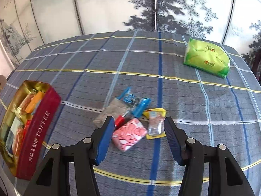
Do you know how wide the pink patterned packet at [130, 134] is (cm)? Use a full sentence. The pink patterned packet at [130, 134] is approximately 3.4 cm in width.
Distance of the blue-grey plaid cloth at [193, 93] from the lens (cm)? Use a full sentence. Measured from the camera, the blue-grey plaid cloth at [193, 93] is 22.6 cm away.
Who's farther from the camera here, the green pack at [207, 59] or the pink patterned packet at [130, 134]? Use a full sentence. As for the green pack at [207, 59] and the pink patterned packet at [130, 134], the farther away is the green pack.
